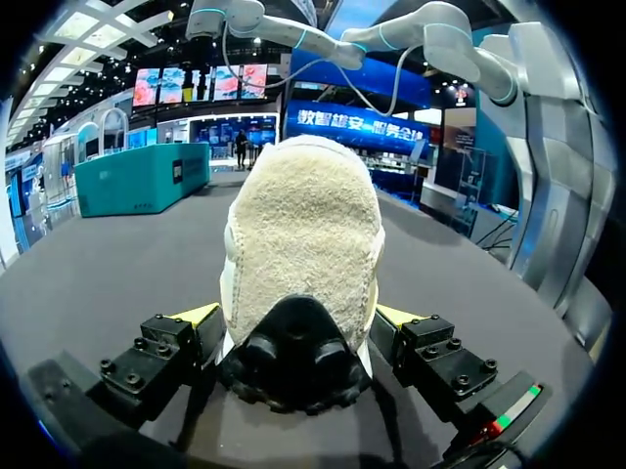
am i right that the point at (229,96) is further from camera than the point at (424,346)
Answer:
Yes
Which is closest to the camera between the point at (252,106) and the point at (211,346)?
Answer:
The point at (211,346)
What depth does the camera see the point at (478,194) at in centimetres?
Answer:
159.5 centimeters
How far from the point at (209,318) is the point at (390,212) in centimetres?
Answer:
42.5 centimeters
